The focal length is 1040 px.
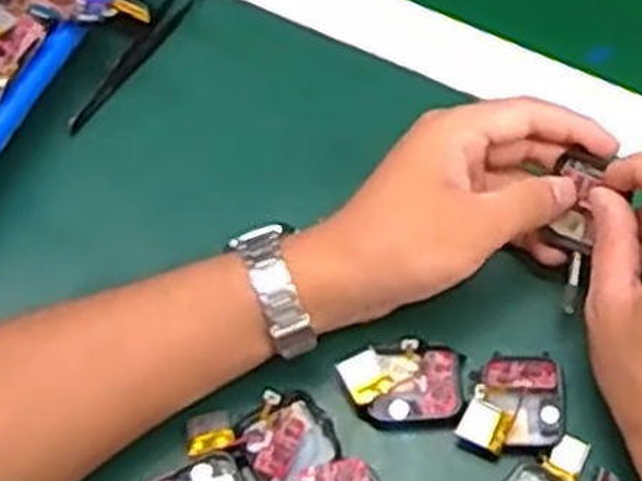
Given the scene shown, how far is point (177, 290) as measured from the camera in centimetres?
43.0

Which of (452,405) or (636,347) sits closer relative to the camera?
(636,347)

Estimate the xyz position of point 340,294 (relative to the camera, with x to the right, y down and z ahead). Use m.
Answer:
(0.008, 0.022, 0.431)

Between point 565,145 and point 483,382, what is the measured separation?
0.11 m

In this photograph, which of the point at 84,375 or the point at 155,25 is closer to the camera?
the point at 84,375

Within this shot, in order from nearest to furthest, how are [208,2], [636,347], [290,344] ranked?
[636,347]
[290,344]
[208,2]

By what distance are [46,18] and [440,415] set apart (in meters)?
0.27

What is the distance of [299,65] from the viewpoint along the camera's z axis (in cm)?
56.0

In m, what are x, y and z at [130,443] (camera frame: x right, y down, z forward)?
(-0.079, 0.085, 0.445)

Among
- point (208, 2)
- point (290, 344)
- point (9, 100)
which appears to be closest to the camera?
point (290, 344)

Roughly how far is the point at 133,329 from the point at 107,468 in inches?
2.64

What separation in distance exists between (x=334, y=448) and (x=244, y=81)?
212mm

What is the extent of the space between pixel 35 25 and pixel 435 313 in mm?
237

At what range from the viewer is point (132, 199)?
53.3 cm

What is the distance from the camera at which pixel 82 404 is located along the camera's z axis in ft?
1.37

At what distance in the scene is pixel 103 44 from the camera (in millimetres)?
549

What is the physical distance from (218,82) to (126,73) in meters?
0.05

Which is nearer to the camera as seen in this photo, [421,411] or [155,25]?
[421,411]

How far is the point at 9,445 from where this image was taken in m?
0.41

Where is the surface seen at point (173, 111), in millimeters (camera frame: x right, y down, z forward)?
(-76, -67, 550)

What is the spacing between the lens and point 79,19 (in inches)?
20.30

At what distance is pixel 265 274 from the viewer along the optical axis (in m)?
0.43

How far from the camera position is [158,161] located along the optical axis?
542 mm
